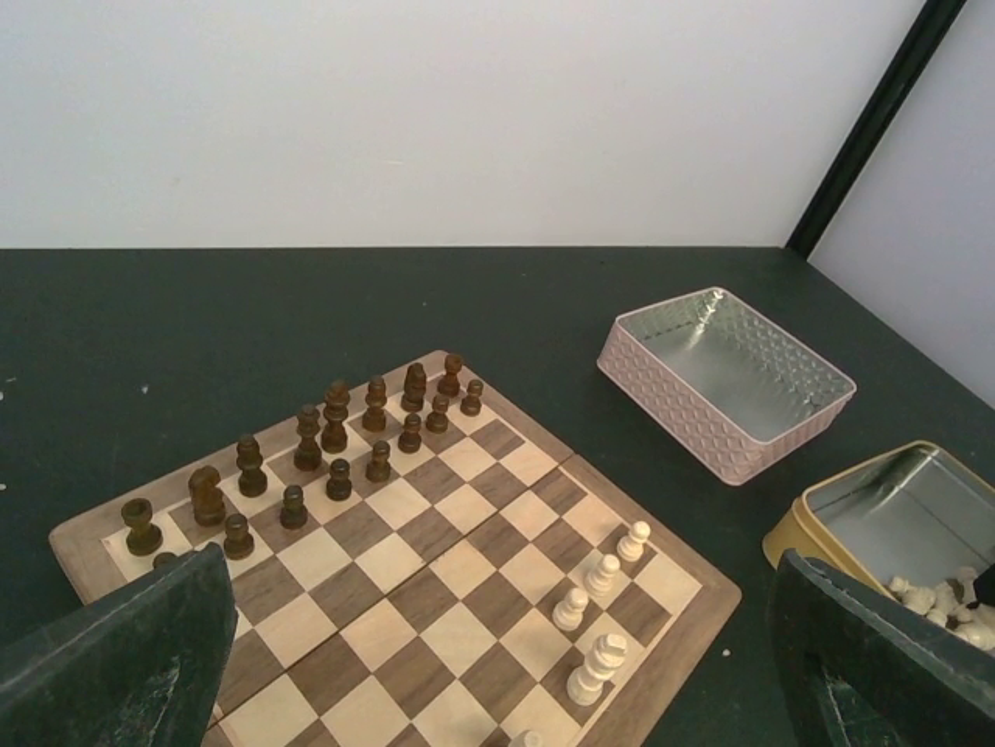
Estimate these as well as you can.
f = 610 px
need to line up on the square wooden chessboard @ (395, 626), how much each way Answer: Approximately 5.8 centimetres to the left and 18.5 centimetres down.
lateral delta fingertips to the pale pawn @ (630, 545) Answer: Something like 7.7 centimetres to the right.
How far should the end effector advance along its axis to be level with the pale pawn @ (630, 545)? Answer: 22.6 centimetres ahead.
